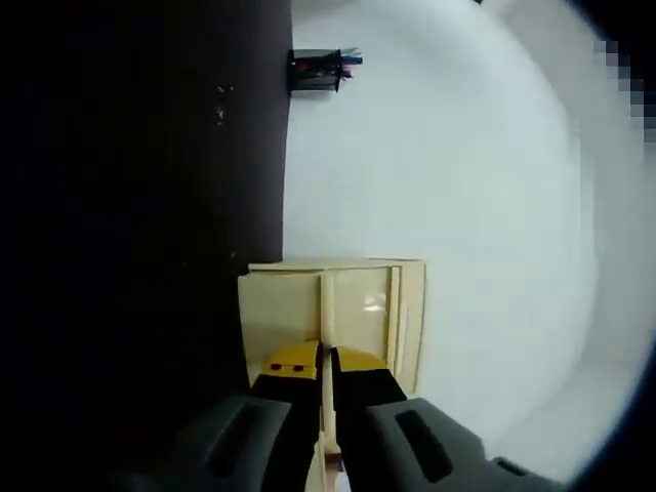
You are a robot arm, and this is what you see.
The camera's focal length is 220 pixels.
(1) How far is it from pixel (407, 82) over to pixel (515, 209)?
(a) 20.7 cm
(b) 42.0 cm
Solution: b
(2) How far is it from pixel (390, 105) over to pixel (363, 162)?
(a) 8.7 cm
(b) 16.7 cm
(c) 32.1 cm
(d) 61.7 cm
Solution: b
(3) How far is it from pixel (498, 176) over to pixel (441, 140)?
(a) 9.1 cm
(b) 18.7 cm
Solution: b
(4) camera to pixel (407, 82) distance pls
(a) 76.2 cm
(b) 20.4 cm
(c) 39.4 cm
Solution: c
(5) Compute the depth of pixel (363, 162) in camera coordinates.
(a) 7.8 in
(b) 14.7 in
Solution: b
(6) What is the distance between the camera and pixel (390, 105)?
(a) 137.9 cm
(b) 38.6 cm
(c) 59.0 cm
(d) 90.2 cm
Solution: b
